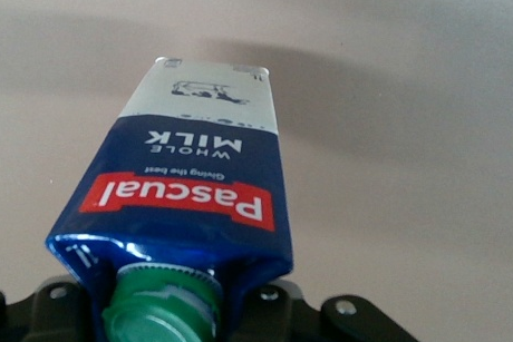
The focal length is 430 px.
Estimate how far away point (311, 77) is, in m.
0.435
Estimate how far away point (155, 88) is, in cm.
19.1
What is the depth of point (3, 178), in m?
0.502
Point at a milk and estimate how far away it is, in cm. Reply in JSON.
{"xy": [181, 182], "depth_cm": 12.7}
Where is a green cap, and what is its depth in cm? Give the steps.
Pixel: (165, 328)
Edge pixels: (103, 317), (220, 317)
Size in pixels = 220 − 103 = 117 px
Physical size ≈ 3.0 cm
Distance from the camera = focal length × physical size / size in pixels = 430 × 3.0 / 117 = 11.0 cm
